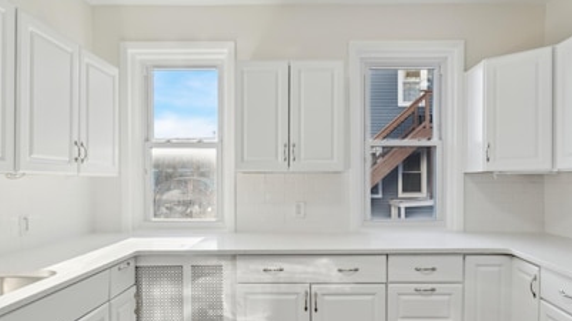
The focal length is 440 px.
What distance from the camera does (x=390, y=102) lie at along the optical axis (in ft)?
11.3

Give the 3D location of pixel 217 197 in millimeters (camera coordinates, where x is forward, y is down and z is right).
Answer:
(3390, 291, -521)

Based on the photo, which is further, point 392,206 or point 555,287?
point 392,206

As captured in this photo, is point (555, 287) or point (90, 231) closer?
point (555, 287)

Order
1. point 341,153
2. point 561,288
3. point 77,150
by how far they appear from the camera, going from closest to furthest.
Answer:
point 561,288 → point 77,150 → point 341,153

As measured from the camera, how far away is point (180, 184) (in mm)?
3445

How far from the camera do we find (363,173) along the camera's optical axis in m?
3.36

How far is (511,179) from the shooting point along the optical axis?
10.5 ft

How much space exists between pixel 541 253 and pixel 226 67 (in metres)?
2.46

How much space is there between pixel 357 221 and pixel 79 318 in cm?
197

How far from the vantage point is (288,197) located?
10.7 feet

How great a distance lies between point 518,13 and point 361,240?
2089mm

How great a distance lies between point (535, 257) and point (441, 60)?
172 cm

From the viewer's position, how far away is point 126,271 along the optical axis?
2.47 meters

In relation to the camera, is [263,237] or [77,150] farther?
[263,237]

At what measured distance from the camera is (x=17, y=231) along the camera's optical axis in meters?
2.51

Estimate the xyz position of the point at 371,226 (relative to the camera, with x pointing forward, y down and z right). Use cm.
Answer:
(336, 51, 67)

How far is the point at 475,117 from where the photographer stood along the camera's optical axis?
3.03 metres

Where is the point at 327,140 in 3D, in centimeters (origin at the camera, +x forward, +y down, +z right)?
(296, -13, 28)

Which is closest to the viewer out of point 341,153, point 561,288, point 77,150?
point 561,288

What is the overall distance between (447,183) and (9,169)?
2.79 m

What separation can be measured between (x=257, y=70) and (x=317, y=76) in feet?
1.33

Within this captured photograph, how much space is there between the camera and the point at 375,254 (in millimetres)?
2580
